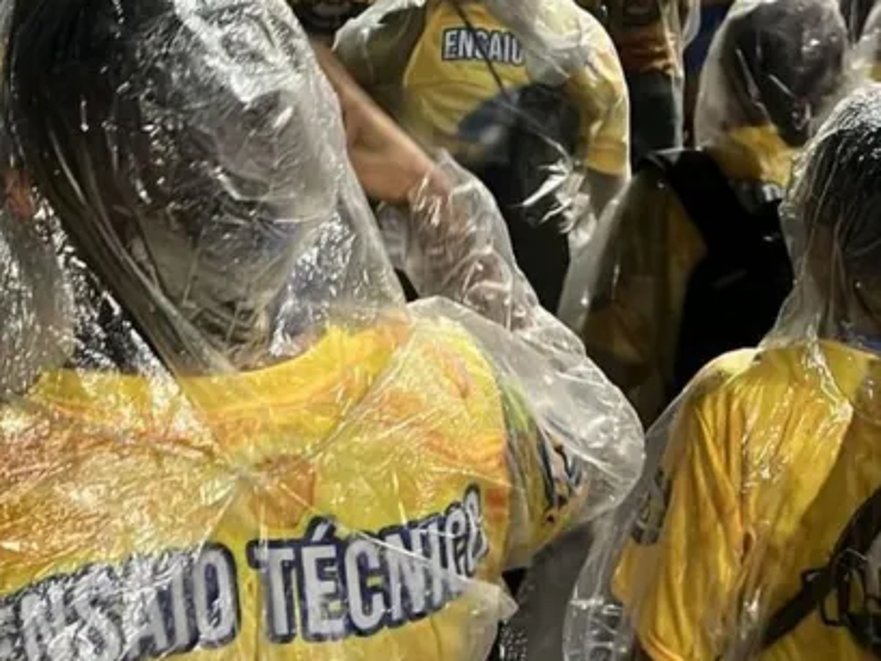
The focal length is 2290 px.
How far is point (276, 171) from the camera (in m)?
2.399
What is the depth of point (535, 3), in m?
4.261
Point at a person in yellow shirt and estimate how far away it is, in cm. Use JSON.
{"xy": [509, 67], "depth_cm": 423.6}
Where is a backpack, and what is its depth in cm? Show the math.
Pixel: (724, 263)
Opposite edges: (709, 153), (733, 349)
Size in pixels = sqrt((733 - 709)^2 + (349 - 153)^2) = 197 px
Real size: about 30.5 cm
Distance = focal length * real size / size in pixels = 2290 * 30.5 / 197 = 354.5 cm
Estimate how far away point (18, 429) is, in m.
2.384
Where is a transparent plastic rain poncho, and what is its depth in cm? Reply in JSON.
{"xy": [690, 218], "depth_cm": 355.1}
